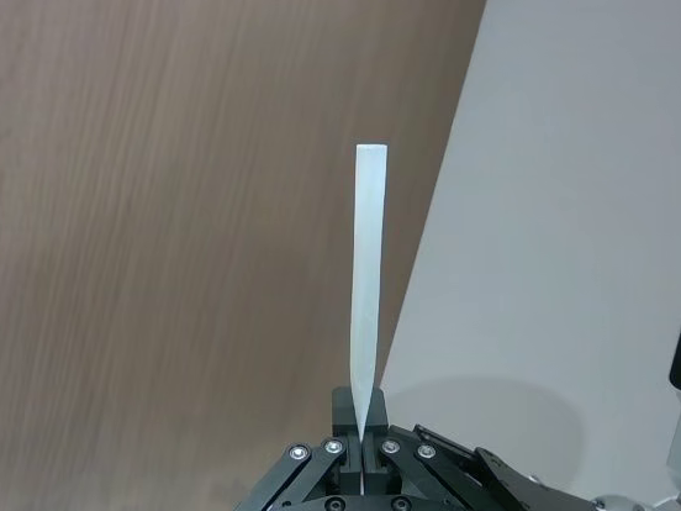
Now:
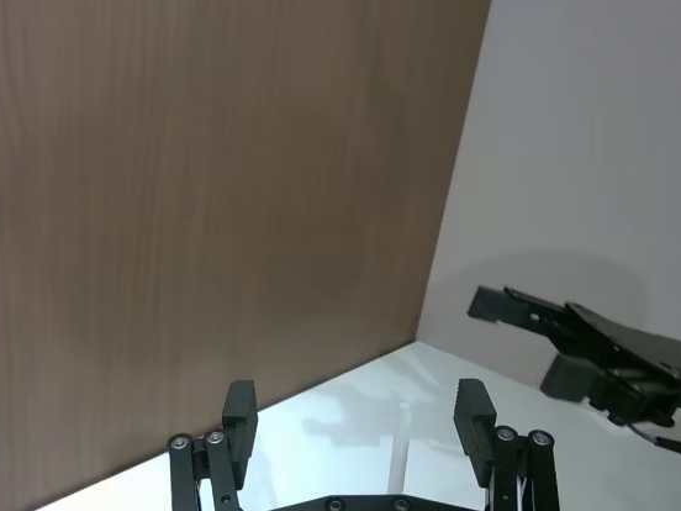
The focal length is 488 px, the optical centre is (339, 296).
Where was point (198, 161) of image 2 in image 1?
[158, 293]
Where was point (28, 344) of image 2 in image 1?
out of view
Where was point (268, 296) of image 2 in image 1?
[214, 423]
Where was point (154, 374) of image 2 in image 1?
out of view
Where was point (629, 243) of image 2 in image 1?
[567, 379]
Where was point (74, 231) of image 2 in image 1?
[17, 367]
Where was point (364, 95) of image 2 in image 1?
[327, 229]
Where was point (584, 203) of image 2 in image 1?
[525, 336]
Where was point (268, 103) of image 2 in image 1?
[234, 238]
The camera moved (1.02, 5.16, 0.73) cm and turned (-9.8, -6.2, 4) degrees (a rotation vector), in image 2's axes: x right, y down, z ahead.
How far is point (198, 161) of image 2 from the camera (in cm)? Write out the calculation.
In image 1: (158, 293)
Lens distortion: small
Without the rotation = (158, 293) rotated by (9.8, 6.2, -4) degrees = (211, 221)
Disparity in y = 221 − 161 = 60 px
Pixels from centre = 221 − 296 = -75 px
Depth = (focal length × move down − pixels from centre × move ahead) / disparity = (488 × 5.16 − (-75) × 0.73) / 60 = (2518.08 − (-54.75)) / 60 = 2572.83 / 60 = 42.9 cm
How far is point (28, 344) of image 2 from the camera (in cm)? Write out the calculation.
In image 1: out of view, so can't triangulate
Estimated depth ≈ 35.6 cm
